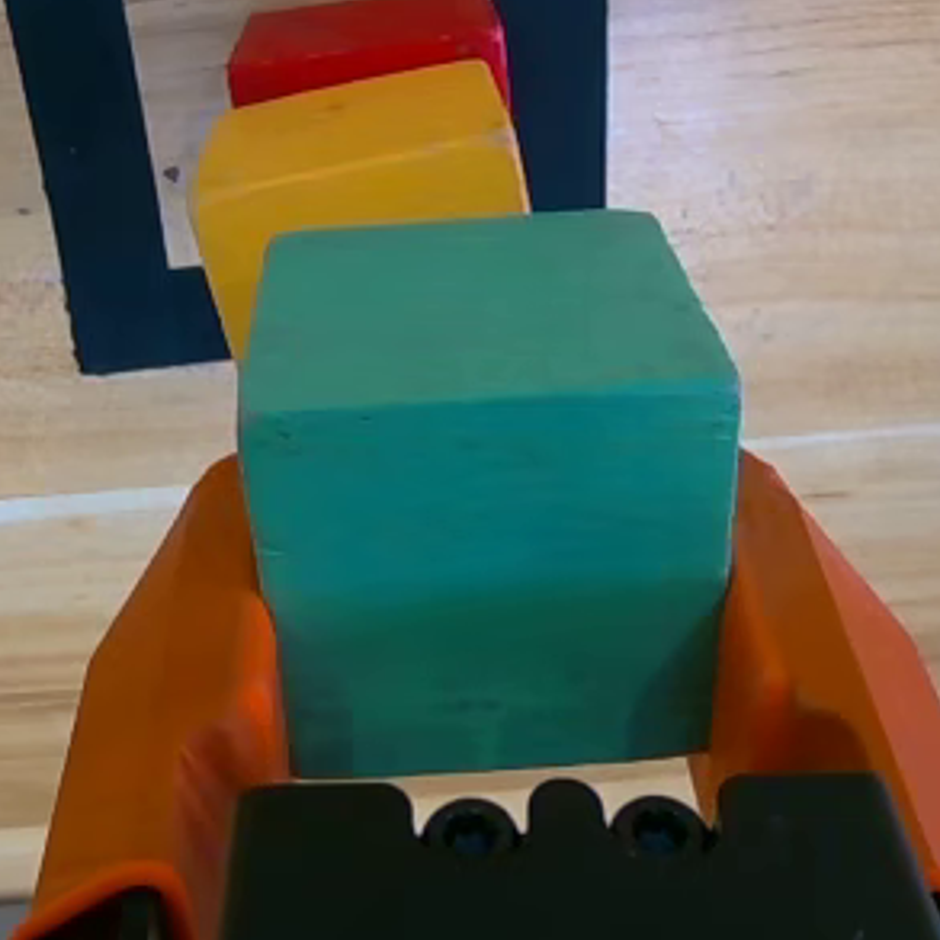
### The yellow cube and the green block: which one is nearer to the camera?
green block

### What's the minimum gripper opening that fits around the green block in cm?
3.9

### What's the as-the-crow-flies distance from the yellow cube at (415, 145) to the green block at (486, 402) in cm?
5.9

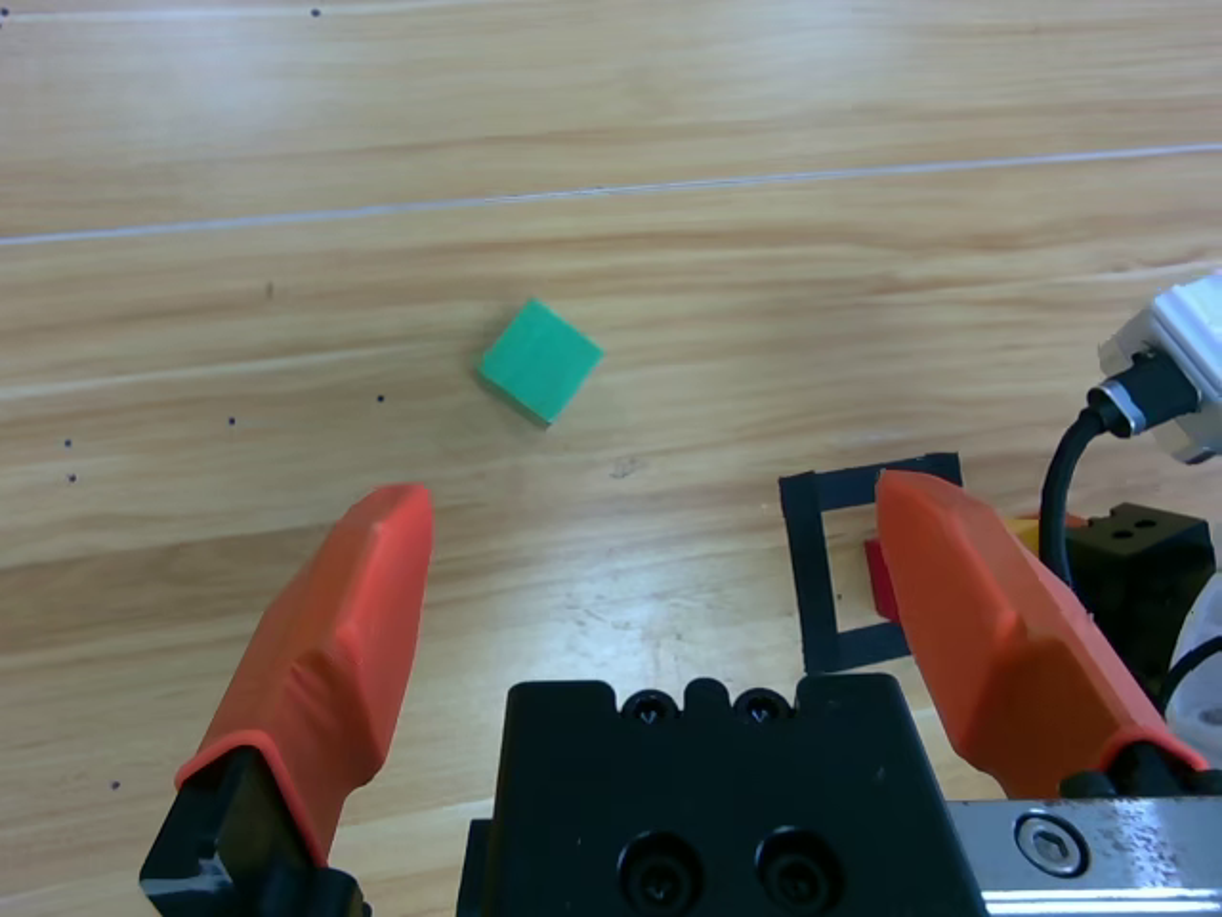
### What's the minimum gripper opening that fits around the teal-green cube in cm?
4.0

